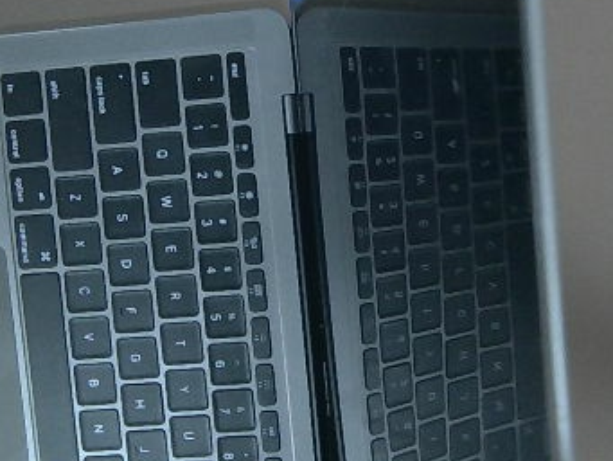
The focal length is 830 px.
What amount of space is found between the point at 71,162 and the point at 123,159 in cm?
2.2

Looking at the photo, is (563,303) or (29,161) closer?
(563,303)

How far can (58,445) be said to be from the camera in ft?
1.185

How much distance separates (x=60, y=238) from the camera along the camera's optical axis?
349mm

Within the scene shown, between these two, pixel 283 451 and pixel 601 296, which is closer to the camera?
pixel 601 296

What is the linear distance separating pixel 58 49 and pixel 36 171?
0.164 ft

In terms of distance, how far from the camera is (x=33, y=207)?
1.140 feet

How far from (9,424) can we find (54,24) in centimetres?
16.7

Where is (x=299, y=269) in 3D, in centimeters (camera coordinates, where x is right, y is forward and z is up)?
(-0.3, 33.5, -1.5)

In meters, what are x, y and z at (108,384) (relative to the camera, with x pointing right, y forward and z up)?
(-0.080, 0.354, -0.062)

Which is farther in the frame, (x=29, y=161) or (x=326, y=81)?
(x=29, y=161)

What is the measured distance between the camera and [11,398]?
1.192ft

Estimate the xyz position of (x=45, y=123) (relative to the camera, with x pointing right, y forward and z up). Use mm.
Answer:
(-105, 344, 43)

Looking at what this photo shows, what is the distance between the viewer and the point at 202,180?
1.101ft

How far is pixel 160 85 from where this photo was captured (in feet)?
1.096

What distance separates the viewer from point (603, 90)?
0.311m

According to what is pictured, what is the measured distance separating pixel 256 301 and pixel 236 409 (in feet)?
0.149

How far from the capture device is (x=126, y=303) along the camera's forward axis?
0.347 meters

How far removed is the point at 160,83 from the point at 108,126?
2.7cm

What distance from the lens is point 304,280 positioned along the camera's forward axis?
33.5 cm

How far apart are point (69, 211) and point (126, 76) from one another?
0.194 ft
